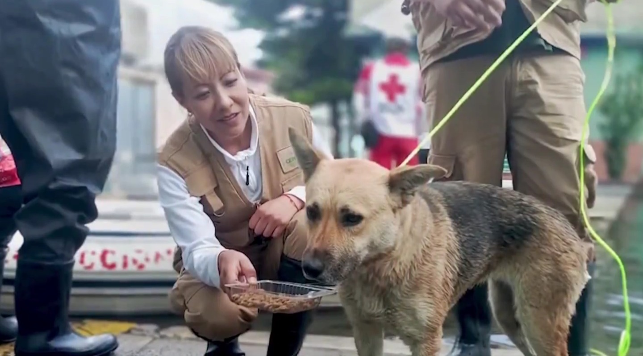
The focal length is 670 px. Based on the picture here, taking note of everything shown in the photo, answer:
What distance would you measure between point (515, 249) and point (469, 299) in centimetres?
45

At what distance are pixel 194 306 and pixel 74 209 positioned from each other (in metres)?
0.51

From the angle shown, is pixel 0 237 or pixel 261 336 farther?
pixel 261 336

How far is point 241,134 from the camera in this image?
202 cm

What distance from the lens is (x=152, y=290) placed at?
3.34 metres

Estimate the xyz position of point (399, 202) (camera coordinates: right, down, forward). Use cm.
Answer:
(19, 6, 163)

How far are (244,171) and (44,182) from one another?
24.1 inches

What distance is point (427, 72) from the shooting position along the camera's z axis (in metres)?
2.08

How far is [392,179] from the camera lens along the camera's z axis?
1615mm

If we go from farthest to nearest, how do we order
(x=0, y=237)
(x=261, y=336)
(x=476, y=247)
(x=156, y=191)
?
(x=156, y=191) > (x=261, y=336) > (x=0, y=237) > (x=476, y=247)

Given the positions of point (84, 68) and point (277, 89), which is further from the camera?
point (277, 89)

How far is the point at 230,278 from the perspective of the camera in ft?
5.82

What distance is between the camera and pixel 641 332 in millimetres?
2676

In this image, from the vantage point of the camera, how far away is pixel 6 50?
6.57 ft

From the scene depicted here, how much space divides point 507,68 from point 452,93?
17cm

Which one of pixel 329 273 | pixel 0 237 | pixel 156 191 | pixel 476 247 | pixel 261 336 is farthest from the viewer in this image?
pixel 156 191

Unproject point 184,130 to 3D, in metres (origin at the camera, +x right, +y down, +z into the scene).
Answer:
(-0.41, -0.14, 2.01)

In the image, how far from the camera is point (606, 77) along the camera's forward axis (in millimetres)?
2027

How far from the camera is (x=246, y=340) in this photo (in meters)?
2.80

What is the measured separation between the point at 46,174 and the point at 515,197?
4.60ft

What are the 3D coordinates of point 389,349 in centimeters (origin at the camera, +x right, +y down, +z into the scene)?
(25, 64, 249)

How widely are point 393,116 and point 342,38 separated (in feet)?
9.09

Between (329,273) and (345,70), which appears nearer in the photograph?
(329,273)
